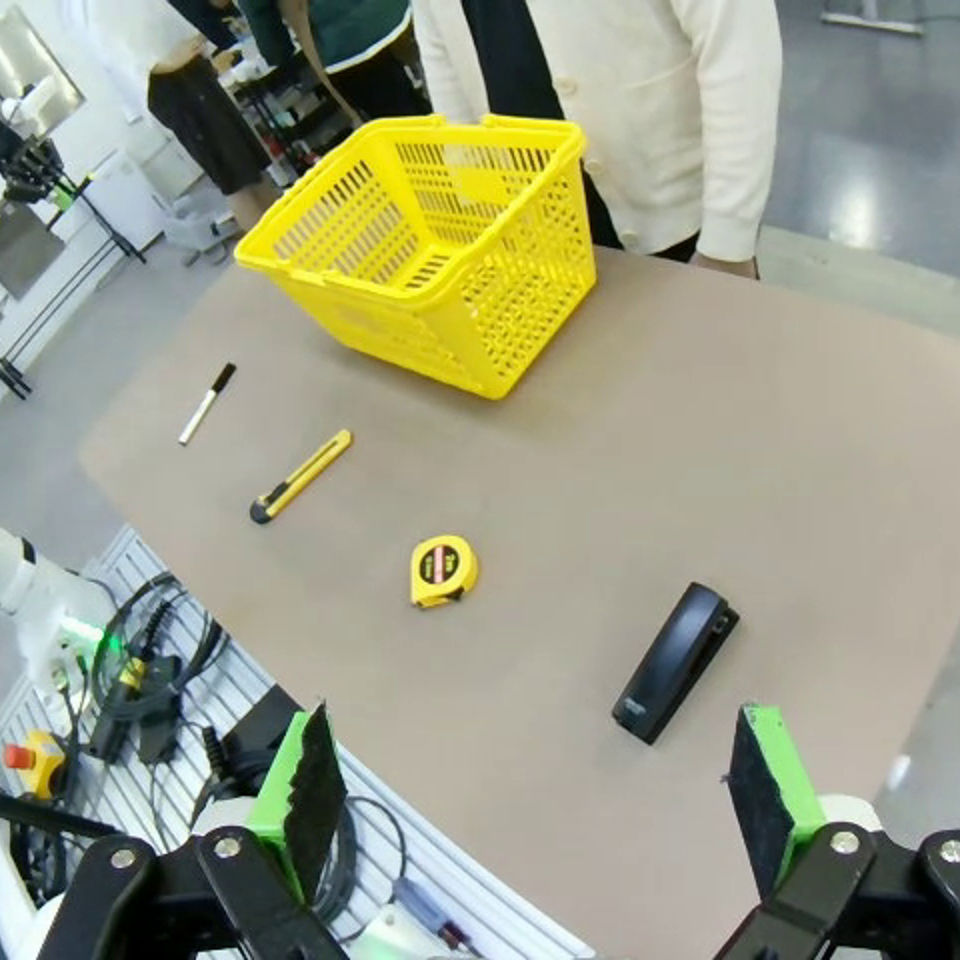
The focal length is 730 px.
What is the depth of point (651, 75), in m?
0.71
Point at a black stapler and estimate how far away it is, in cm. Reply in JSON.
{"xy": [673, 663], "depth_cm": 48.8}
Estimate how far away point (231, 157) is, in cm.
213.9
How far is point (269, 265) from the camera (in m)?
0.70
